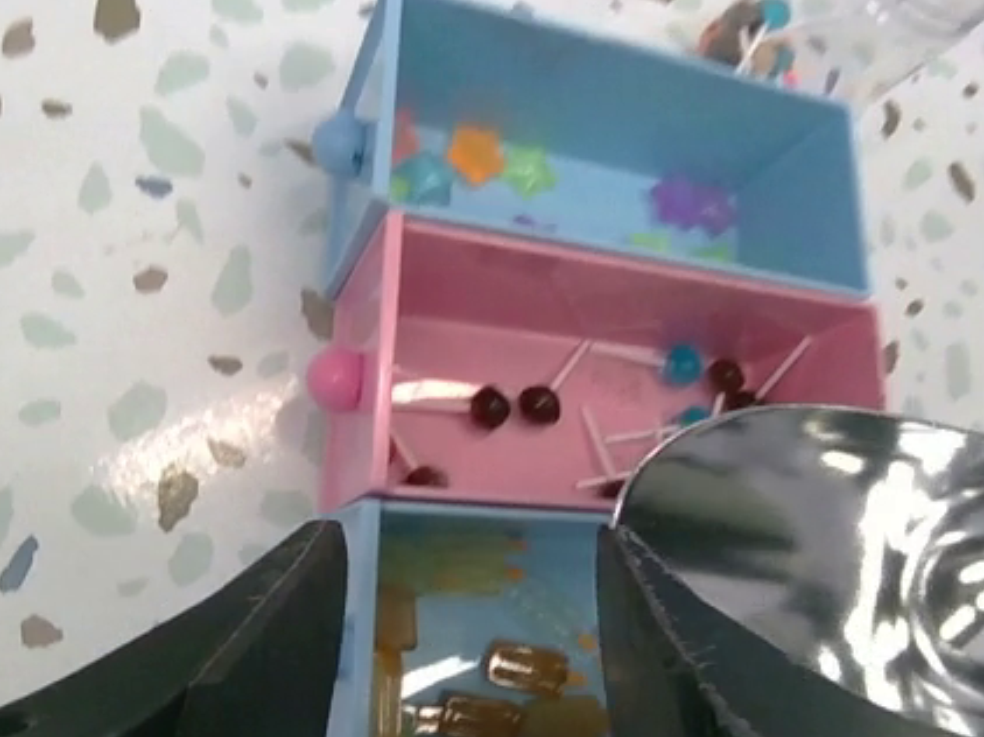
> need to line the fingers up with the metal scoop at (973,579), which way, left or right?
Should be right.
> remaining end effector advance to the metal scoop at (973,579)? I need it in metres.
Roughly 0.011 m.
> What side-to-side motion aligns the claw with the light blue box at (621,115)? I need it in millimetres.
46 mm to the right, approximately.
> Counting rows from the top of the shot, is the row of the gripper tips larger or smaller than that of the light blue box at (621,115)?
The row number is larger for the gripper tips.
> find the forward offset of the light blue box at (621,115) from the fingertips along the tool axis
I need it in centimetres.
Around 20.6 cm forward.
